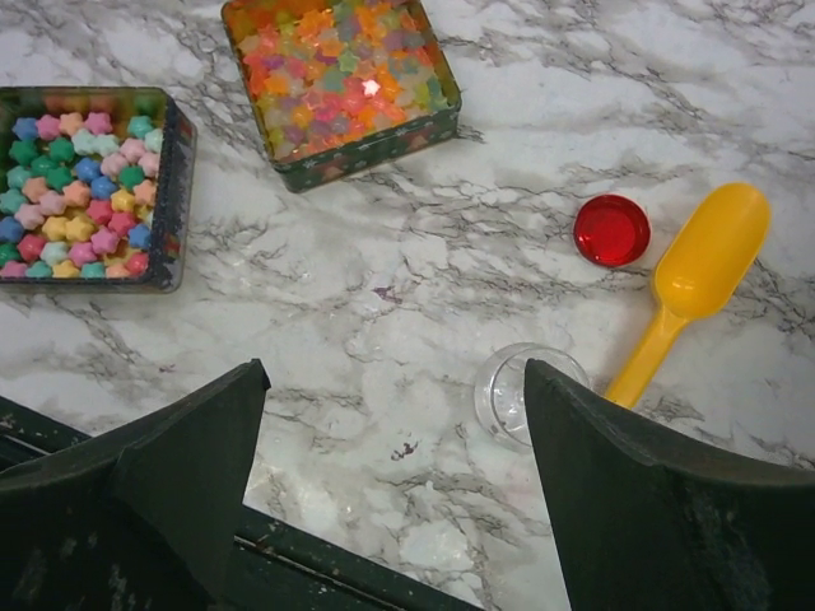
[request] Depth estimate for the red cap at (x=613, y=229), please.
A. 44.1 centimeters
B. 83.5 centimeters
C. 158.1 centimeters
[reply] A.
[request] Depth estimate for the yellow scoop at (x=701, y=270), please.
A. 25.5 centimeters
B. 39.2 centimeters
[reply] B.
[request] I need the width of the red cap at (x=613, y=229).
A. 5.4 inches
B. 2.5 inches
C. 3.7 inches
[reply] B.
